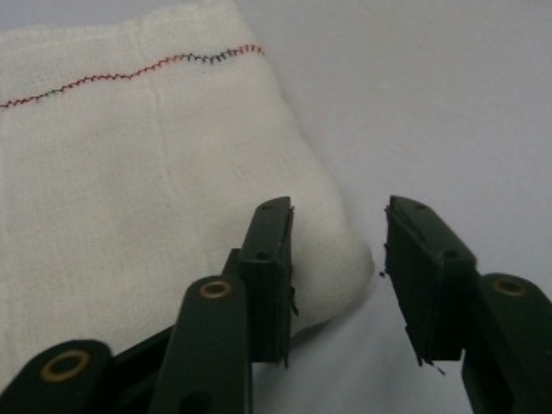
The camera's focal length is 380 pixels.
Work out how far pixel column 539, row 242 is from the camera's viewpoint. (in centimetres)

12.8 centimetres from the camera.

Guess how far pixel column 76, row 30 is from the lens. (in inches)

Estimated at 6.5 inches.

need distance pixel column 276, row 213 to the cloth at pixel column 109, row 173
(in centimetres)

Straight line: 7.4 centimetres.

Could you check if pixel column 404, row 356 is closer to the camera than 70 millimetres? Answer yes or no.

no

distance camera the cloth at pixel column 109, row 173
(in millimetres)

Roughly 133 millimetres.

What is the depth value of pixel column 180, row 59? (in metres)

Estimated at 0.153 metres.

